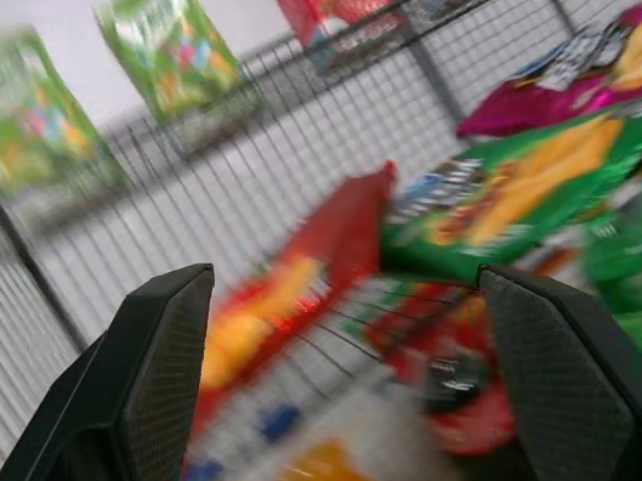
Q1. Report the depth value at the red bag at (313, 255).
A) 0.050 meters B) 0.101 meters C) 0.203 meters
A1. C

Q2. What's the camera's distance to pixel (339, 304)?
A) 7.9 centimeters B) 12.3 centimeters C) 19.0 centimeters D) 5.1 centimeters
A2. C

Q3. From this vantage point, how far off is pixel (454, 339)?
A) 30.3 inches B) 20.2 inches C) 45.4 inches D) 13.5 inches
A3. D

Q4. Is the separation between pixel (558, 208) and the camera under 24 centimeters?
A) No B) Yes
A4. B

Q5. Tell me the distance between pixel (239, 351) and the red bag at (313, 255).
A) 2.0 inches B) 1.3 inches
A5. A

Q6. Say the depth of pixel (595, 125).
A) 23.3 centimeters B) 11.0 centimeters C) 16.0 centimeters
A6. A

